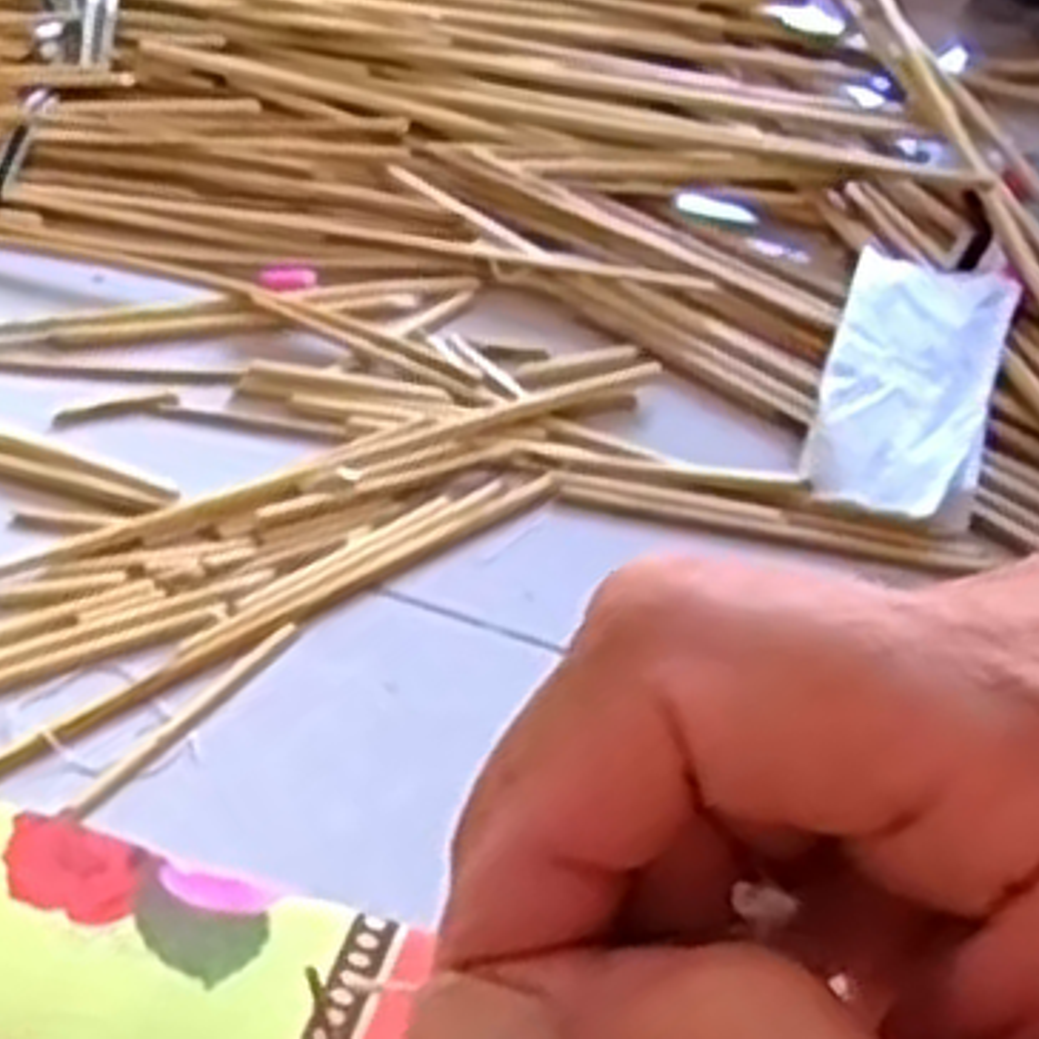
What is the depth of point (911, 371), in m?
1.022
